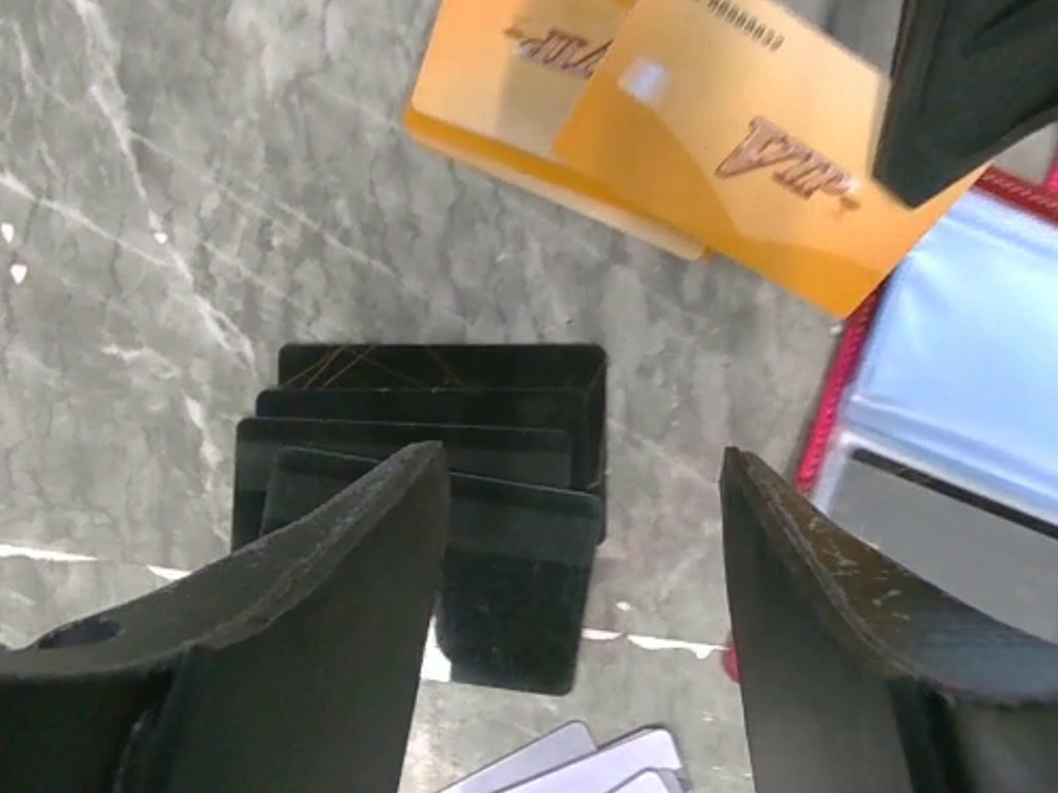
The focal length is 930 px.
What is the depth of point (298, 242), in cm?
24.0
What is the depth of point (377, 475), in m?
0.127
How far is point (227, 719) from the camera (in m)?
0.069
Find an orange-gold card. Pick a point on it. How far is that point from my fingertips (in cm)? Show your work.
Where the fingertips would meet: at (581, 469), depth ≈ 14.9 cm
Orange-gold card: at (725, 114), depth ≈ 19.9 cm
Ahead = object depth - fingertip depth = 19.9 - 14.9 = 5.0 cm
Right of the fingertips ≈ 2.9 cm
Down from the fingertips ≈ -7.1 cm
Total distance = sqrt(ahead^2 + right^2 + down^2) = sqrt(5.0^2 + 2.9^2 + (-7.1)^2) = 9.2 cm
